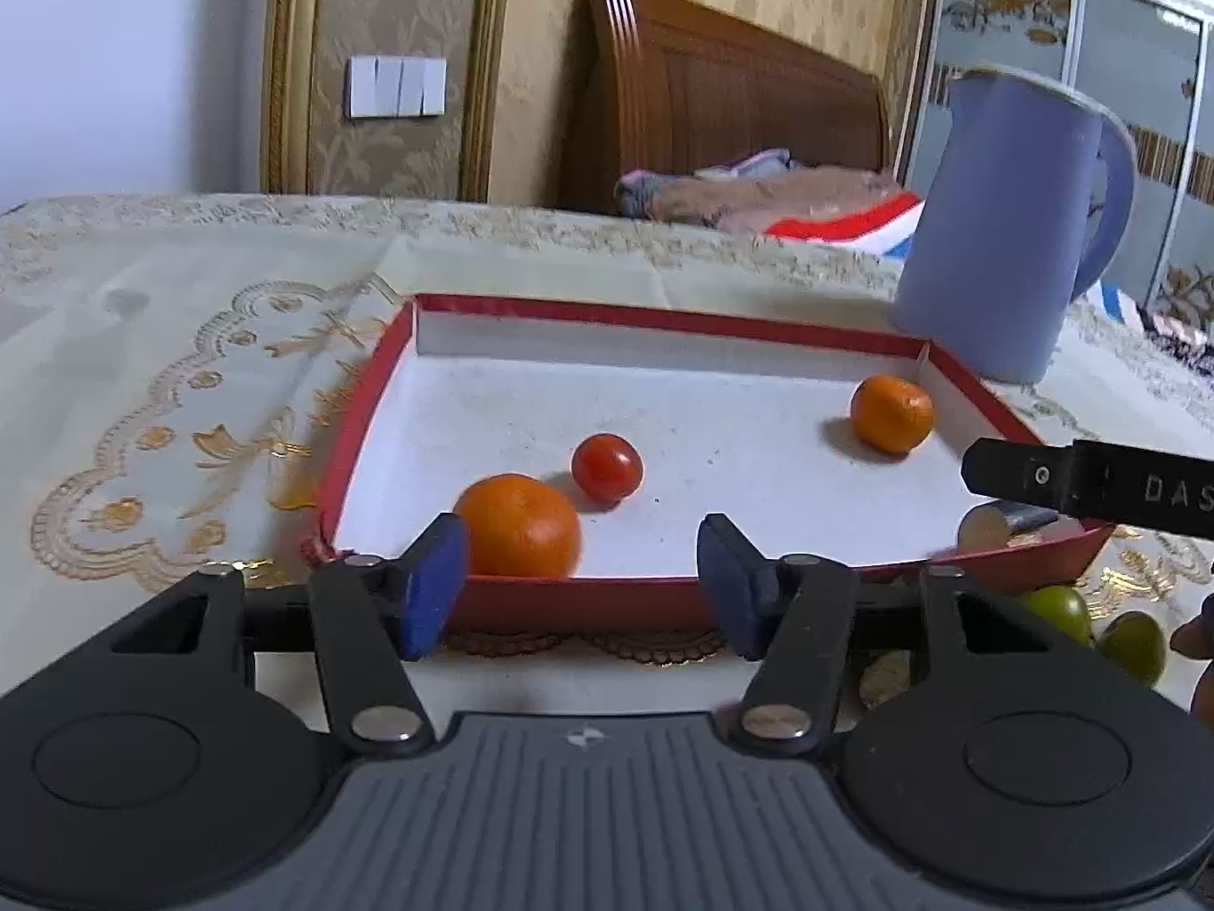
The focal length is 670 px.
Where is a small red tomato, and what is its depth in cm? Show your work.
Location: (606, 465)
Endpoints: (581, 442), (632, 493)
Size in pixels = sqrt((632 - 581)**2 + (493 - 442)**2) = 72 px
True size ~ 2.8 cm
Distance from the camera = focal length * true size / size in pixels = 670 * 2.8 / 72 = 26.1 cm
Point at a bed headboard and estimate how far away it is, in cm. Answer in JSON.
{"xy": [690, 87], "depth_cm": 137.7}
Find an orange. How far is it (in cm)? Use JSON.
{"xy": [892, 412], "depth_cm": 30.5}
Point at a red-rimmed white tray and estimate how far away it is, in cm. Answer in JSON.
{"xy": [473, 388], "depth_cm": 32.5}
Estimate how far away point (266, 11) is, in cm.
71.3
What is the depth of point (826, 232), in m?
1.222
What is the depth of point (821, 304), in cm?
52.3
